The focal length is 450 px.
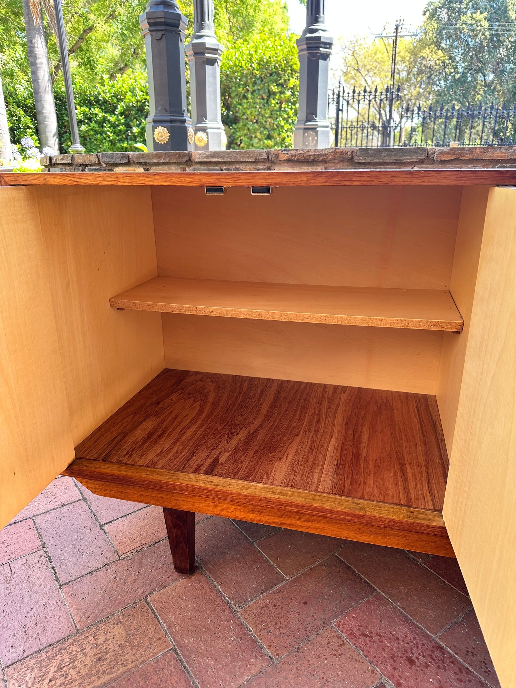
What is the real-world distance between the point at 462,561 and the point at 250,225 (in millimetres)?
1130

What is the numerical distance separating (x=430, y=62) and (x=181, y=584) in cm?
1446

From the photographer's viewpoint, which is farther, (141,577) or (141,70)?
(141,70)

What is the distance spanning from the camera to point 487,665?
1.21 m

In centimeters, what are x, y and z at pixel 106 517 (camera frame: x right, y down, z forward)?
(-60, 69, 179)

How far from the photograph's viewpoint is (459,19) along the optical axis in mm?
11680

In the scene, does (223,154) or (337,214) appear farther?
(223,154)

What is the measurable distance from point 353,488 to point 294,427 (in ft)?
1.11

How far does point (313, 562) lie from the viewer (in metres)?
1.56

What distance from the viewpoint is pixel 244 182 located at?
2.86 feet

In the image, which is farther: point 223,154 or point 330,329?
point 223,154

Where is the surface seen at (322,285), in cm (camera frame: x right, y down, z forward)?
(22, -20, 150)

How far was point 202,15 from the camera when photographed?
5.18m

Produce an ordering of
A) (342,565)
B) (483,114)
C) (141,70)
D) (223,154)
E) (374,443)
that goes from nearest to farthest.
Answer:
(374,443)
(342,565)
(223,154)
(483,114)
(141,70)

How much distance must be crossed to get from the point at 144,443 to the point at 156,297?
426 millimetres

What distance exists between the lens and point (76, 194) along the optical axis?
117 centimetres

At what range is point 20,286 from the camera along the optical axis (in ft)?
3.22

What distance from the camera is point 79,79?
1277 cm

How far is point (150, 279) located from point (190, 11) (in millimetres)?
15619

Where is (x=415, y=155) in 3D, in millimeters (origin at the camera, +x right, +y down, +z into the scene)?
(831, -995, 2371)

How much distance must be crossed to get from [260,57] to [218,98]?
4963 millimetres

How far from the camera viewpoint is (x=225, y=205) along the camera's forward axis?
1.51 meters

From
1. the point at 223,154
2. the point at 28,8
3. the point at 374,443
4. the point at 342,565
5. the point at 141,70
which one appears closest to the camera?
the point at 374,443
